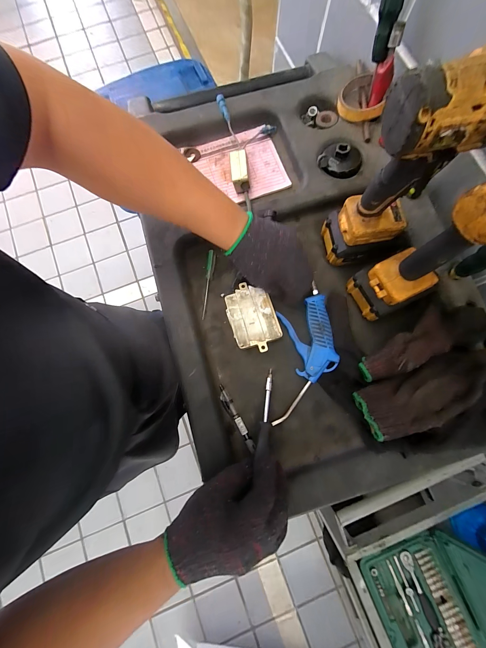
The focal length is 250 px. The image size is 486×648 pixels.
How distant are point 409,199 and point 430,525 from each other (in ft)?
2.160

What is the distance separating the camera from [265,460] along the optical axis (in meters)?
0.301

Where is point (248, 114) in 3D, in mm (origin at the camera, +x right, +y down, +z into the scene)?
(10, -404, 475)

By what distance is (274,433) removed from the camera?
1.223 ft

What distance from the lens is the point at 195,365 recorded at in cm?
36.7

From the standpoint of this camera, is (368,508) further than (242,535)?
Yes

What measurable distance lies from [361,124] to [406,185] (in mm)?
262

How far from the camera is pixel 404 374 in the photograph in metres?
0.334

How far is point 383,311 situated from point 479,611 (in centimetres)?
65.3

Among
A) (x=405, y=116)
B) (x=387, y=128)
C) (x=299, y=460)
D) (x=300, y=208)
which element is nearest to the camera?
(x=405, y=116)

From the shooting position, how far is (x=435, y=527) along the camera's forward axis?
0.526 meters

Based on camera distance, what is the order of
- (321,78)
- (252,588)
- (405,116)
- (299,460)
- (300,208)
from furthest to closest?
1. (252,588)
2. (321,78)
3. (300,208)
4. (299,460)
5. (405,116)

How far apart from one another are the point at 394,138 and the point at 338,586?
1648mm

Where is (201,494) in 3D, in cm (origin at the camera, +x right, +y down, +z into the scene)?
(-4.8, 19.8, 28.8)

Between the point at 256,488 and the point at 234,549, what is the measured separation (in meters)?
0.056

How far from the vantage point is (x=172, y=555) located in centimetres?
25.8

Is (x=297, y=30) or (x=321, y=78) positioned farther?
(x=297, y=30)

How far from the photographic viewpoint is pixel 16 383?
0.211 meters

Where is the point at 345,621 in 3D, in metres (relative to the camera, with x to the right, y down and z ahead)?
(0.421, 1.222, 1.014)

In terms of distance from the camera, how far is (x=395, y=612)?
1.641 ft

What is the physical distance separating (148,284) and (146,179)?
1.236 m

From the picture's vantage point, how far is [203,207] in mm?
300

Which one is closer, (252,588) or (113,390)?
(113,390)
